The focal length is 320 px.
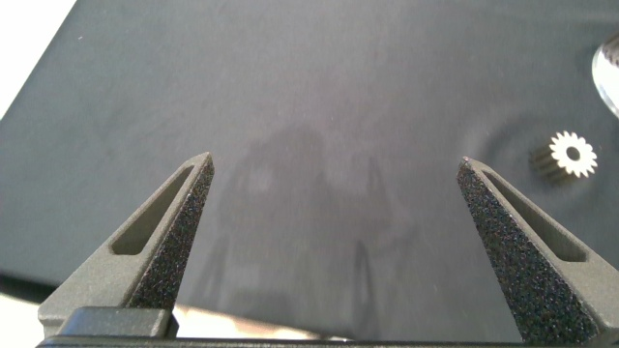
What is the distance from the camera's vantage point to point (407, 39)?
322 mm

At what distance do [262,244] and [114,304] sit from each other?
17.3 centimetres

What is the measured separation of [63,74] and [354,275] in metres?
0.287

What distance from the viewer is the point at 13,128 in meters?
0.238

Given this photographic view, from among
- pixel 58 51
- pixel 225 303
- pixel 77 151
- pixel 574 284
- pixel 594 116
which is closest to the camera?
pixel 574 284

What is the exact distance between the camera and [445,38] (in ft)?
1.083

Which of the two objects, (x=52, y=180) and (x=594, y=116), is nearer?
(x=52, y=180)

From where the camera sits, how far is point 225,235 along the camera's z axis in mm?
233

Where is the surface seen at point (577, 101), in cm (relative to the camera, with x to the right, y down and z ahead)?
(28.1, -7.6, 32.5)

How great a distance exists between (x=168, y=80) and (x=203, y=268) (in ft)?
0.527

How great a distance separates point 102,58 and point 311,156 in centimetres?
19.9

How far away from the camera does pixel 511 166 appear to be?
0.286 meters

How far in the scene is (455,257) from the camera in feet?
0.822

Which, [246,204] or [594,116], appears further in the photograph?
[594,116]

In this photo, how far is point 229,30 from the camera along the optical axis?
0.968 ft

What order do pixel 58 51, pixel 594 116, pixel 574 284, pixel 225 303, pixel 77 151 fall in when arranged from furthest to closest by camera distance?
pixel 594 116 → pixel 58 51 → pixel 77 151 → pixel 225 303 → pixel 574 284

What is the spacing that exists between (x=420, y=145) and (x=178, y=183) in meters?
0.230

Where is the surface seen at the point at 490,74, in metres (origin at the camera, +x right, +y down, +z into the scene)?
(0.187, -0.102, 0.322)

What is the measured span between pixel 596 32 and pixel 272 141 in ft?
1.321

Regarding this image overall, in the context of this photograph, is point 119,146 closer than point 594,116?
Yes

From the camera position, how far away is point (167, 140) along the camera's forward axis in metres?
0.250

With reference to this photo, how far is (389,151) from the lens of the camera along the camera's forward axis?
275mm

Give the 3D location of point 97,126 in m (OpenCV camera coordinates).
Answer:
(-0.168, -0.038, 0.246)
